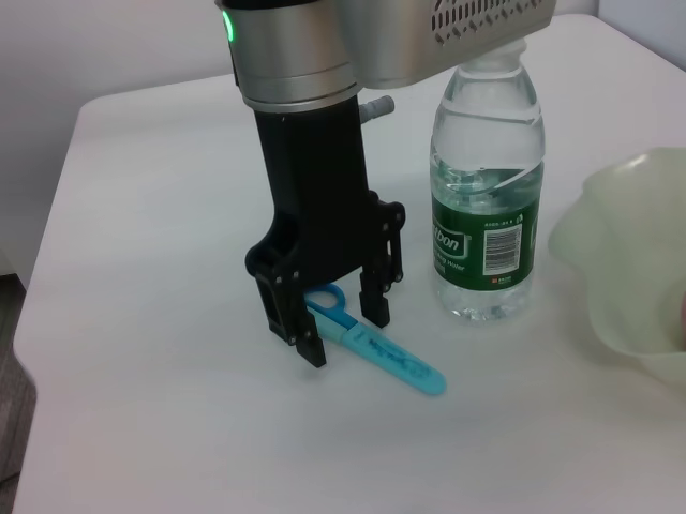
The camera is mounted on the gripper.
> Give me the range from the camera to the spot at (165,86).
731 mm
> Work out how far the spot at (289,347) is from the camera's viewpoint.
390 mm
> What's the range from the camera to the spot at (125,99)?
714 mm
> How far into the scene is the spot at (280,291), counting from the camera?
313 mm
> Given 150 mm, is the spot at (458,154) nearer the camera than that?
no
